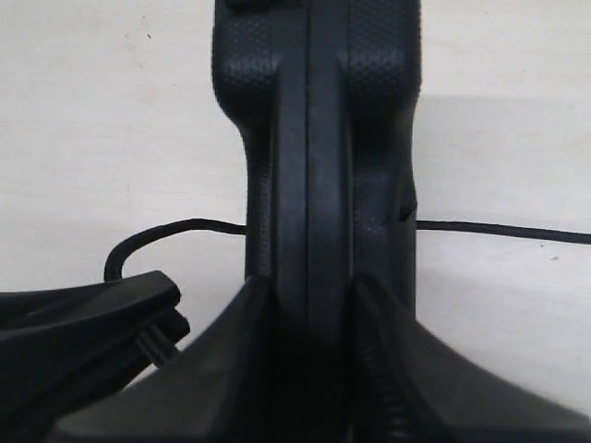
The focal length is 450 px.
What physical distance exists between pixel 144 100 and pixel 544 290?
13.28 inches

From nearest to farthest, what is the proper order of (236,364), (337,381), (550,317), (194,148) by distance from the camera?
1. (236,364)
2. (337,381)
3. (550,317)
4. (194,148)

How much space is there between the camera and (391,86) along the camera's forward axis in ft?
0.381

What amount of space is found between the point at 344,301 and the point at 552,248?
24.0cm

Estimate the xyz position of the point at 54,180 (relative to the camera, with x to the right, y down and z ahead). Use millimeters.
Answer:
(-211, -20, 403)

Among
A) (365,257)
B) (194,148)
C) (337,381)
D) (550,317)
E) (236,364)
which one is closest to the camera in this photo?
(236,364)

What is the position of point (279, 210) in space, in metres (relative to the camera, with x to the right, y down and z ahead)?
(-0.004, 0.002, 0.112)

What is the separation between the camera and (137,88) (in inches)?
15.66

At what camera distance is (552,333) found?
0.937 ft

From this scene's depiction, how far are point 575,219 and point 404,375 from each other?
0.277 metres

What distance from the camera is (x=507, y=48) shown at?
0.323m

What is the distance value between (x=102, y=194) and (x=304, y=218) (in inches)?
12.72

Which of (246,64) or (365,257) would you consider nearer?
(246,64)

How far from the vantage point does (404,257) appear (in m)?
0.146

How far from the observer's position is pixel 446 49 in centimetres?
33.4

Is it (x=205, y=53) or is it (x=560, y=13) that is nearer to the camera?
(x=560, y=13)

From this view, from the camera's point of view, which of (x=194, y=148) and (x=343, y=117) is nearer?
(x=343, y=117)

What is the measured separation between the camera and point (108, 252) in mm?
377

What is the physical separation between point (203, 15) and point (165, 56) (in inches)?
1.90

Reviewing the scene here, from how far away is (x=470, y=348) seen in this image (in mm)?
296

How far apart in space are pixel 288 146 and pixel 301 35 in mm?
29

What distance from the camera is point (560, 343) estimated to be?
28.4 cm

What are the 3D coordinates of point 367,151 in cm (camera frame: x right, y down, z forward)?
(2.2, -1.6, 13.6)
